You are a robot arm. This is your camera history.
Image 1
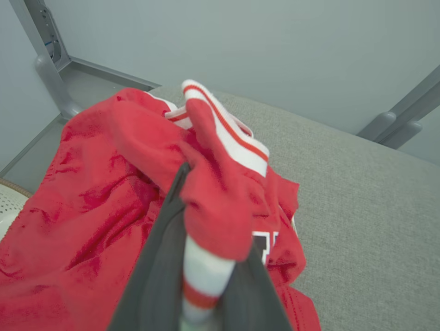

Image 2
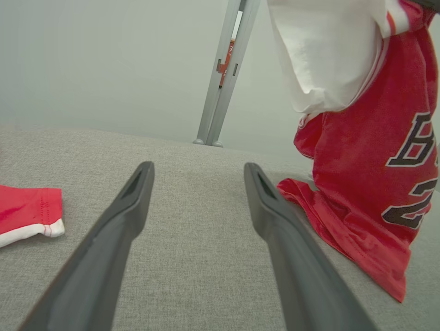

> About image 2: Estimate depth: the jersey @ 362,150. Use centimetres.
26.0
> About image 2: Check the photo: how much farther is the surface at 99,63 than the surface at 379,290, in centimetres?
31.1
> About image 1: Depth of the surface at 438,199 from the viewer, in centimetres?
30.7
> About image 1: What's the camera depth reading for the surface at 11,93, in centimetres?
42.6
